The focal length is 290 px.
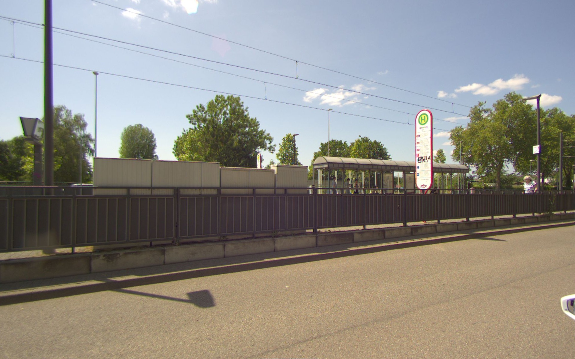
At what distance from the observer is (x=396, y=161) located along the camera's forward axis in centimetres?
2366

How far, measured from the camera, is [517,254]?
6.18 m

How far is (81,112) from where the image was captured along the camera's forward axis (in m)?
51.8

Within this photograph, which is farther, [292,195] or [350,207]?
[350,207]

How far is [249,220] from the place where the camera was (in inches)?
224

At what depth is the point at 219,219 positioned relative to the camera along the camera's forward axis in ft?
17.6

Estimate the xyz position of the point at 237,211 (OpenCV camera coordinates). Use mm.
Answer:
(-970, 541, 5540)

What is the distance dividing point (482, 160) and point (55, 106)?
77.2 meters

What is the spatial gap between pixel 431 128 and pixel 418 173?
130cm

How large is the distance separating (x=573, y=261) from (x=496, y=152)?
56763 millimetres

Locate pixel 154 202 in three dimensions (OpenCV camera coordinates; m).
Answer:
(-2.22, 0.34, 4.84)

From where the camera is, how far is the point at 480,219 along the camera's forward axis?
930 cm

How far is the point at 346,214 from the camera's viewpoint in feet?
22.3

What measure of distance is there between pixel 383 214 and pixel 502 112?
60257 millimetres

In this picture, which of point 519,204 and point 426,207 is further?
point 519,204

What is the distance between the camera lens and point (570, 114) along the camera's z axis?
60.9 m

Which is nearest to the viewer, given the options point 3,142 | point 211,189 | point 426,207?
point 211,189

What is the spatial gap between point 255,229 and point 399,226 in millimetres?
3920

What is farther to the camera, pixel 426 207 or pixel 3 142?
pixel 3 142

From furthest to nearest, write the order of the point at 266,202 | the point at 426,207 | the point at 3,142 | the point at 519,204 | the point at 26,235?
the point at 3,142
the point at 519,204
the point at 426,207
the point at 266,202
the point at 26,235

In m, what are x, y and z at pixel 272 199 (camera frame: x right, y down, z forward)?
(-0.34, 0.34, 5.91)

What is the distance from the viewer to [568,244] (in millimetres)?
7201

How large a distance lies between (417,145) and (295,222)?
188 inches
